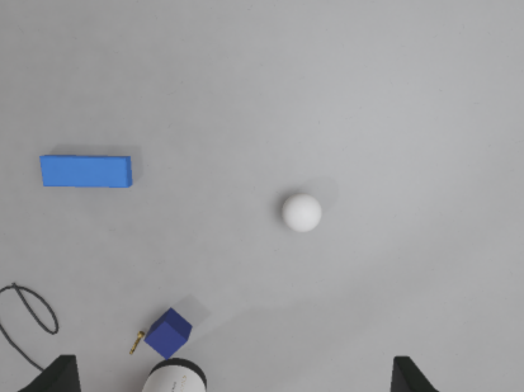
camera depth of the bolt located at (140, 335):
455 mm
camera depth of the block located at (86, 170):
391 mm
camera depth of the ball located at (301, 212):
385 mm
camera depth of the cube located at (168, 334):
427 mm
